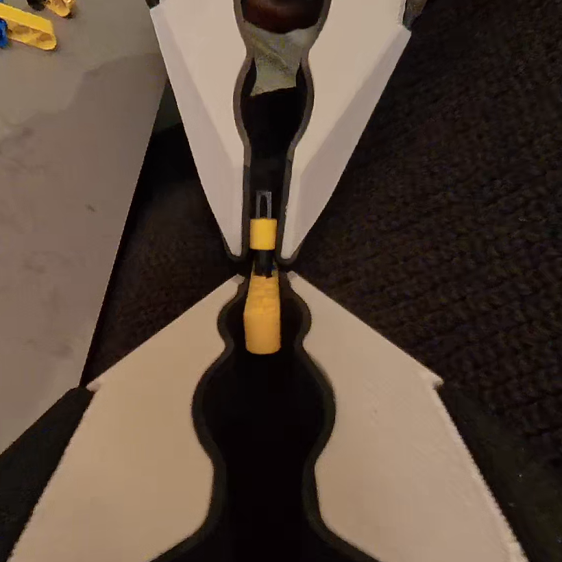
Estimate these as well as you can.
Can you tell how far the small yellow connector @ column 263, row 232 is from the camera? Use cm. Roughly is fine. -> 15 cm.
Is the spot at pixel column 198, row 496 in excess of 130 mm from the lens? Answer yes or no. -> No.
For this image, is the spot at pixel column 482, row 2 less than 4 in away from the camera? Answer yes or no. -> No.
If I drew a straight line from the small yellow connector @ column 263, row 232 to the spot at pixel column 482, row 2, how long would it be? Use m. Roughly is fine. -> 0.10 m.
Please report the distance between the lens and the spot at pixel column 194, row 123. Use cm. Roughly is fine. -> 14 cm.
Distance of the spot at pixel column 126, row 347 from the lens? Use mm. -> 154 mm.
